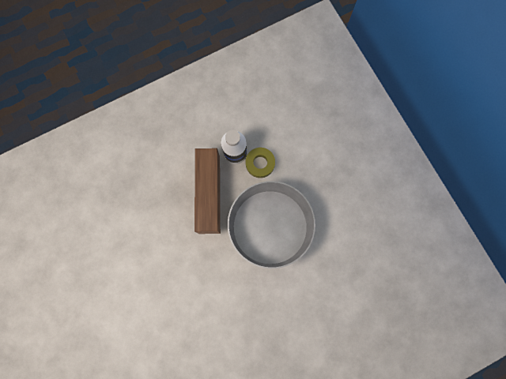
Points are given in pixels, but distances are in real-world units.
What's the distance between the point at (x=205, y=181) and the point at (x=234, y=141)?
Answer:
approx. 11 centimetres
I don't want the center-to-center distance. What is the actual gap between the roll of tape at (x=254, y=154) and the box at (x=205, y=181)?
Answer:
approx. 6 centimetres
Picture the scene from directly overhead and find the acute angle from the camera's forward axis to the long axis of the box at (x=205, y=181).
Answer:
approx. 0°
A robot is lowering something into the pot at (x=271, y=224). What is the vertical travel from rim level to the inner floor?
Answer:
approx. 7 centimetres
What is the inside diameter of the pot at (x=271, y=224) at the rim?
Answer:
approx. 17 centimetres
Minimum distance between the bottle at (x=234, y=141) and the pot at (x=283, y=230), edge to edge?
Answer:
approx. 7 centimetres
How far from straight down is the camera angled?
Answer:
approx. 10°
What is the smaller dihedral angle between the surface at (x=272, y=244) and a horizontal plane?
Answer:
approx. 0°
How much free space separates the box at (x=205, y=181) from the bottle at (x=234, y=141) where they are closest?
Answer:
approx. 1 centimetre
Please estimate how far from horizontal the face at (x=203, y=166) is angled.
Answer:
approx. 0°
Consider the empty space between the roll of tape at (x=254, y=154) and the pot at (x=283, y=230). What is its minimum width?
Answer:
approx. 3 centimetres
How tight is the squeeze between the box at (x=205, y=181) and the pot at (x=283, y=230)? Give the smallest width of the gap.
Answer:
approx. 2 centimetres
